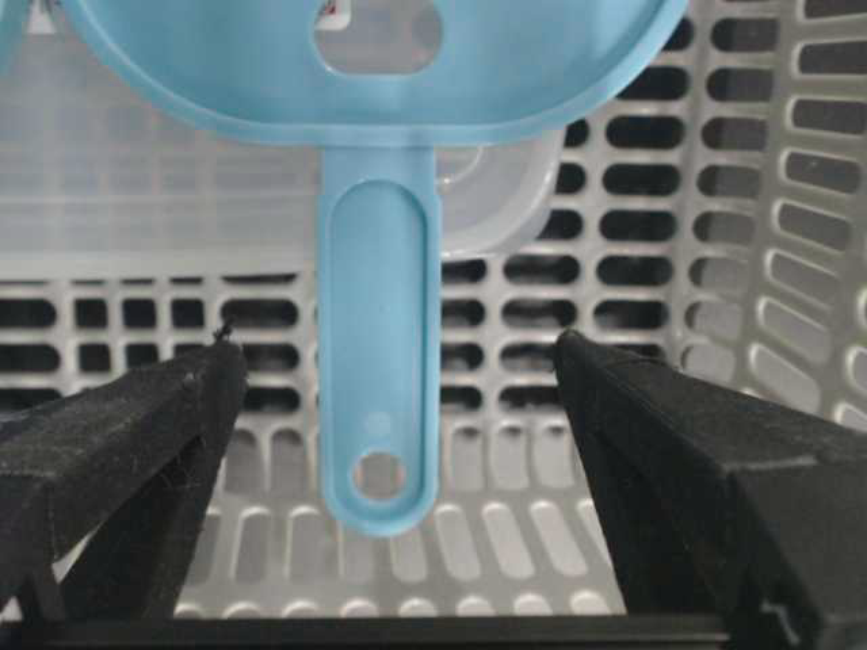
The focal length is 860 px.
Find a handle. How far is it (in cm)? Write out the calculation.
Position in the image: (381, 209)
Edge pixels: (379, 149), (379, 535)
Size in pixels = 535 - 149 = 386 px
Actual size ≈ 8.3 cm
Depth = focal length * actual size / size in pixels = 860 * 8.3 / 386 = 18.5 cm
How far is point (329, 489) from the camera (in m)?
0.186
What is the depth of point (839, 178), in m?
0.223
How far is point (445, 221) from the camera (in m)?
0.182
